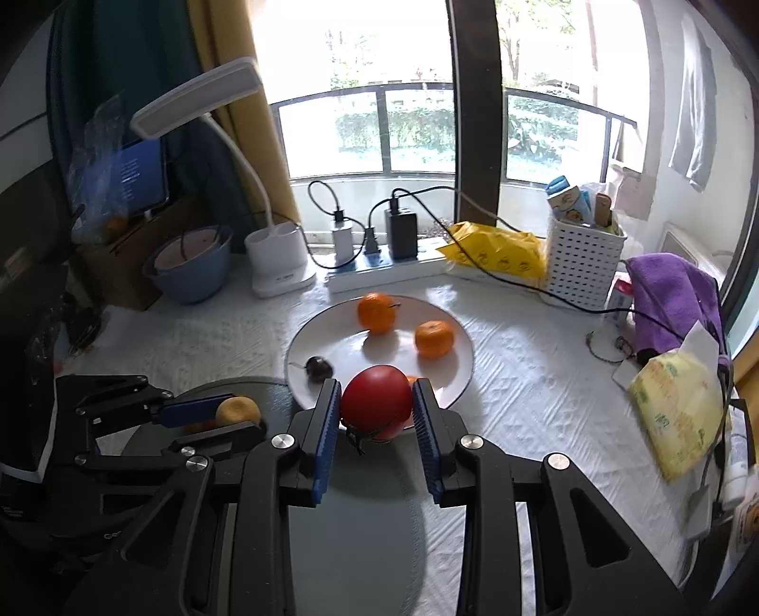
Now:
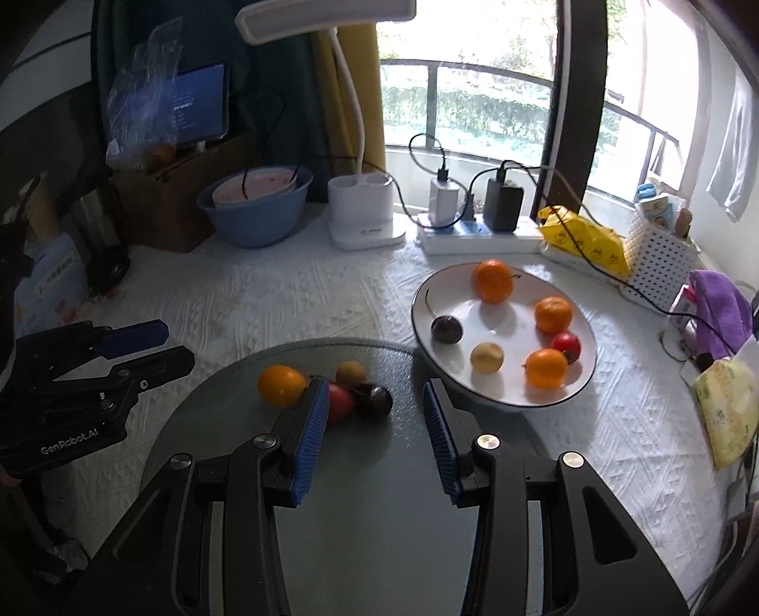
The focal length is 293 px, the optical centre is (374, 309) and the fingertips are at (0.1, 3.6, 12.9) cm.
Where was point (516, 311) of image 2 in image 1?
[401, 338]
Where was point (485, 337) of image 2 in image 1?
[363, 367]
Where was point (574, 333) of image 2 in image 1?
[456, 353]
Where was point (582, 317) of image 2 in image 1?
[466, 336]
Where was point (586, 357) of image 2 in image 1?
[462, 378]
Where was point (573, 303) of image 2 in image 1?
[459, 323]
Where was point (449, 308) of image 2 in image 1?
[333, 344]
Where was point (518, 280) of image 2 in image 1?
[400, 308]
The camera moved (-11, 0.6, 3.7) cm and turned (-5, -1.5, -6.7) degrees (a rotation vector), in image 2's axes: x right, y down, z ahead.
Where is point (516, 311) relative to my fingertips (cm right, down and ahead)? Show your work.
Match in image 1: (401, 338)
Lens distortion: too large to triangulate
Depth ≈ 27.6 cm
Right of the camera ≈ 14.6 cm
Down from the camera ≈ 0.1 cm
Offset = (right, down, depth) - fingertips = (14.6, 0.1, 27.6) - (0.1, 3.6, 12.9) = (14.5, -3.5, 14.7) cm
If I closed now, would that point be between the fingertips? no
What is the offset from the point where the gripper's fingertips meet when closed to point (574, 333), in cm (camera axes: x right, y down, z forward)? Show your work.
Match in image 1: (456, 353)
Lens distortion: too large to triangulate
Depth ≈ 23.4 cm
Right of the camera ≈ 19.3 cm
Down from the camera ≈ 2.3 cm
Offset = (right, down, depth) - fingertips = (19.3, 2.3, 23.4) - (0.1, 3.6, 12.9) = (19.2, -1.3, 10.5) cm
If I closed now, would that point be between the fingertips? no
